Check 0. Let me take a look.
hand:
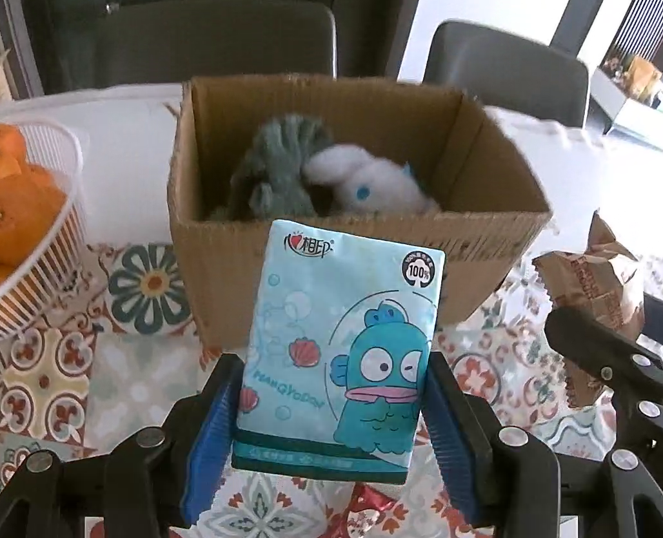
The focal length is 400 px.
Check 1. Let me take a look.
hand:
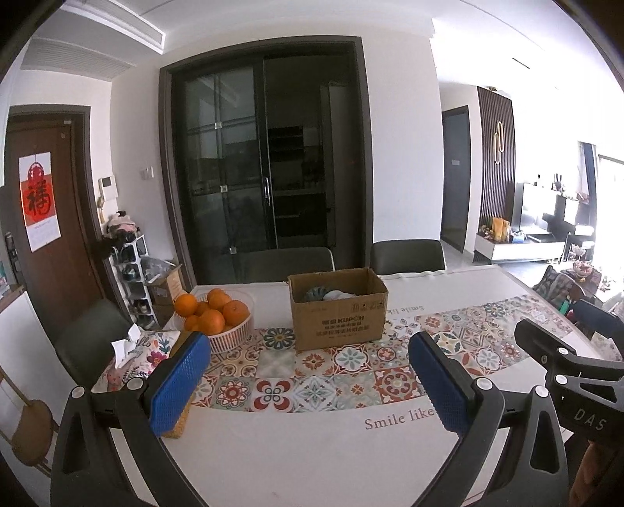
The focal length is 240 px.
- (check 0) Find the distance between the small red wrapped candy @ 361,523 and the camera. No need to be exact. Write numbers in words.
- Twenty-three centimetres.
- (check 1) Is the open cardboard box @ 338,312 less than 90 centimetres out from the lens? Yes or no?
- Yes.
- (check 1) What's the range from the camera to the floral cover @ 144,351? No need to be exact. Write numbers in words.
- Thirty-eight centimetres.
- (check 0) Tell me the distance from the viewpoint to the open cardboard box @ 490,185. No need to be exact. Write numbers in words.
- Twenty-nine centimetres.
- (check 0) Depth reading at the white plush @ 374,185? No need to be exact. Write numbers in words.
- Thirty-one centimetres.
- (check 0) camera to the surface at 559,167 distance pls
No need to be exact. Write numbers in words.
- Fifty-three centimetres.
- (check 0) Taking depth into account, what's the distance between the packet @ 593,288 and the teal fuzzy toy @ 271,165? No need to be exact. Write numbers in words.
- Twenty-one centimetres.
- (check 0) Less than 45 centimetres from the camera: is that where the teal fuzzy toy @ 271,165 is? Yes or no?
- Yes.
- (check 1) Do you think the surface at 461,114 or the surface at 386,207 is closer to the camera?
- The surface at 386,207.
